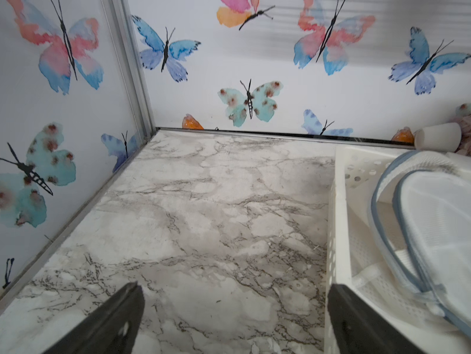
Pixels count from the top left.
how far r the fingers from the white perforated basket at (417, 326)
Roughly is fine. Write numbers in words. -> Two hundred eight millimetres
